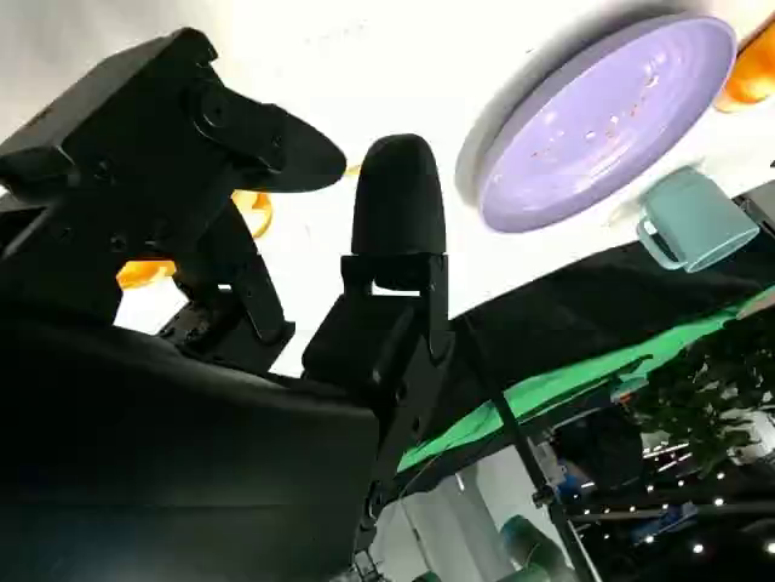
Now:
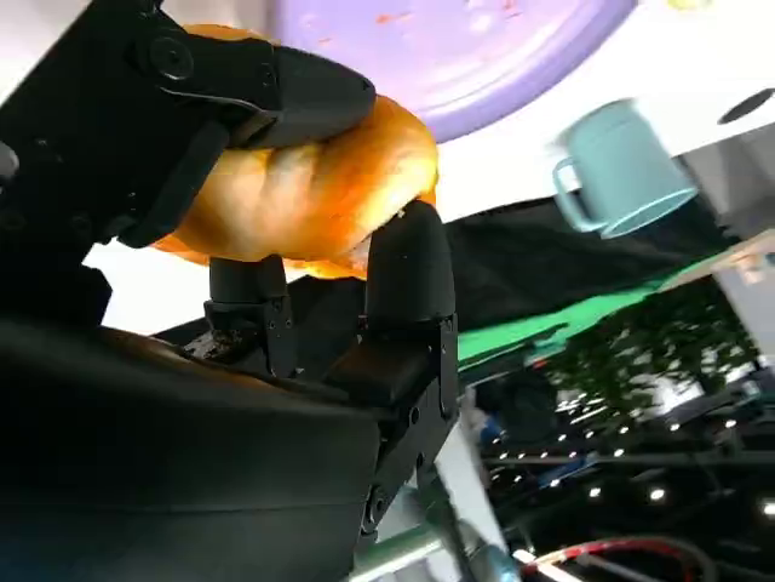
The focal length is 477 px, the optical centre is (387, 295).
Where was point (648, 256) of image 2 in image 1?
[723, 285]
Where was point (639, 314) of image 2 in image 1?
[720, 345]
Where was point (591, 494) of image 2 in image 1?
[695, 550]
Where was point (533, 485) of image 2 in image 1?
[625, 543]
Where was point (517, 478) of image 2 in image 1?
[606, 536]
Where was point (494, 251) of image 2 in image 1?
[576, 294]
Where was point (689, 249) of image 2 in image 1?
[762, 274]
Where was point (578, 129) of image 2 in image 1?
[653, 193]
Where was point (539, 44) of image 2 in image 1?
[628, 147]
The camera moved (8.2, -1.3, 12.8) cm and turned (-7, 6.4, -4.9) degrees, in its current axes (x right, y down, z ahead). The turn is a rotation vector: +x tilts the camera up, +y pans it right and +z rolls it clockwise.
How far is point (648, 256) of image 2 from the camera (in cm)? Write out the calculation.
Match in image 1: (723, 285)
Lens distortion: small
Corrected for the turn = (723, 285) rotated by (7, -6.4, 4.9) degrees = (653, 254)
Parallax in x = 653 - 648 = 5 px, too small to triangulate
Estimated depth ≈ 84.4 cm
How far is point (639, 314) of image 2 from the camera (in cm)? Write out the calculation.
Match in image 1: (720, 345)
Lens distortion: small
Corrected for the turn = (720, 345) rotated by (7, -6.4, 4.9) degrees = (641, 309)
Parallax in y = 309 - 314 = -5 px, too small to triangulate
Estimated depth ≈ 348.9 cm
